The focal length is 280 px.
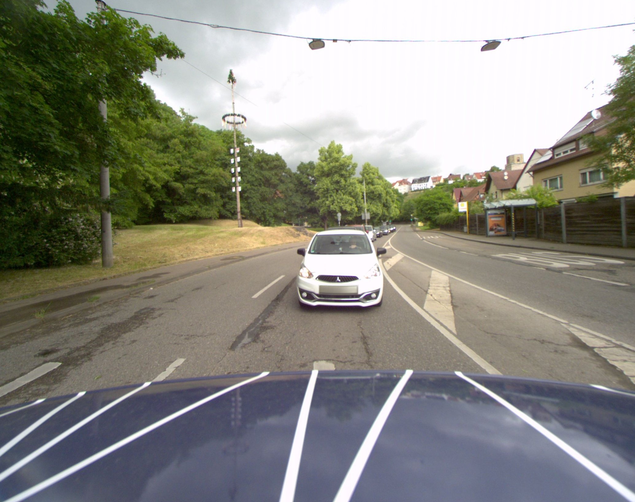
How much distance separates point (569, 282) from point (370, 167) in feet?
185

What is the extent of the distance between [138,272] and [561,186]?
117 feet

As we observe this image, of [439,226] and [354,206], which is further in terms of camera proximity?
[439,226]

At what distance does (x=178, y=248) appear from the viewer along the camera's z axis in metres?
16.0

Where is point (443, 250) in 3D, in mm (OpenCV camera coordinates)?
(7752, -70, 17321)

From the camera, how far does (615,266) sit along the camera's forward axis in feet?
30.0

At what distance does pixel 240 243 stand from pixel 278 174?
142ft

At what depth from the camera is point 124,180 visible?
72.7 ft

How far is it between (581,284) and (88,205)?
13.4 metres

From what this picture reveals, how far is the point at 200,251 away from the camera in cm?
1601

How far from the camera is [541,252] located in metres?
13.3

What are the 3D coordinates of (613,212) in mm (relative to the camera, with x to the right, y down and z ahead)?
(12476, -1627, 11795)

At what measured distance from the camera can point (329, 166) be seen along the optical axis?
44.3 meters

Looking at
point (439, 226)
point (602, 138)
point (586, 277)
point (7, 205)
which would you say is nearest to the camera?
point (7, 205)

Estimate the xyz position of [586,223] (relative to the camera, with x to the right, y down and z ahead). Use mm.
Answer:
(12642, -1315, 13169)

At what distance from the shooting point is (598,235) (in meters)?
12.6

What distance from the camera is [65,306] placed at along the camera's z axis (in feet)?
20.9

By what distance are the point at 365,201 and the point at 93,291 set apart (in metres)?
48.6

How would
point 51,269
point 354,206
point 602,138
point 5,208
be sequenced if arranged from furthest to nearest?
point 354,206 → point 602,138 → point 51,269 → point 5,208

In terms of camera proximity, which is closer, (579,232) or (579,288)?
(579,288)

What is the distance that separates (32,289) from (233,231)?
2008cm

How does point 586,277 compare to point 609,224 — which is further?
point 609,224

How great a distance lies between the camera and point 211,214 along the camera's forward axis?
1486 inches
